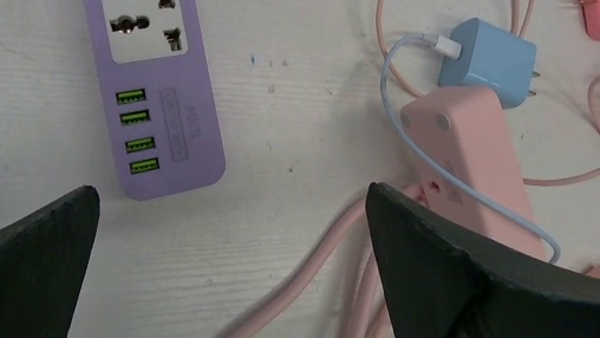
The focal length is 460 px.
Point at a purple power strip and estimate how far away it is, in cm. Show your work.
Pixel: (161, 114)
Edge pixels: (90, 28), (195, 8)
Span in the image = √((195 - 90)² + (28 - 8)²) = 107 px
Physical span ≈ 4.7 cm
Distance = focal length · physical span / span in the image = 460 · 4.7 / 107 = 20.2 cm
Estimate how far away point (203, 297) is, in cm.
23.6
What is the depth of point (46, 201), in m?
0.217
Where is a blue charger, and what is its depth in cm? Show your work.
Pixel: (496, 58)
Edge pixels: (461, 53), (532, 77)
Span in the image = √((532 - 461)² + (77 - 53)²) = 75 px
Physical span ≈ 4.4 cm
Distance = focal length · physical span / span in the image = 460 · 4.4 / 75 = 27.0 cm
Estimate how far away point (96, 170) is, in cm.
22.4
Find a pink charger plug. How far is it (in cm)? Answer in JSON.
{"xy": [457, 123], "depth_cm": 20.4}
